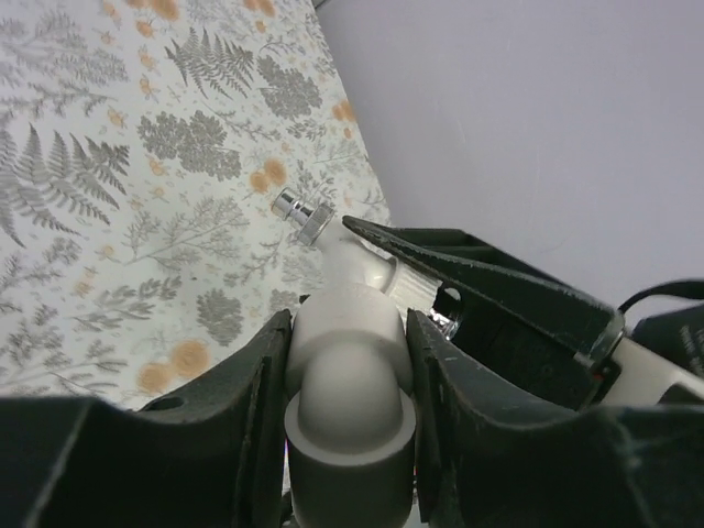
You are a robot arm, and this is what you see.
1. How far is it from point (668, 205) over to point (222, 233)?
(1) 65.1 cm
(2) 44.0 cm
(1) 65.1 cm
2. Which one is closer up, point (222, 233) or point (413, 155)?
(1) point (222, 233)
(2) point (413, 155)
(1) point (222, 233)
3. Find which of point (516, 76) and point (417, 458) lies farther from the camera.
(1) point (516, 76)
(2) point (417, 458)
(1) point (516, 76)
